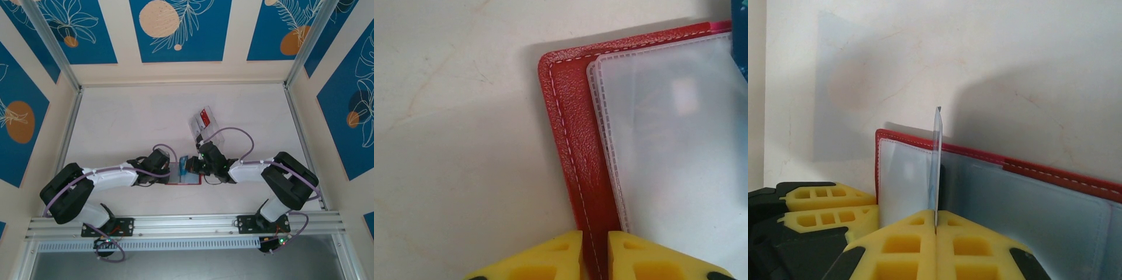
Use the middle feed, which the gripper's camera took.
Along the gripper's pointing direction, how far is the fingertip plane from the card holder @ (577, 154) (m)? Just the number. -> 0.008
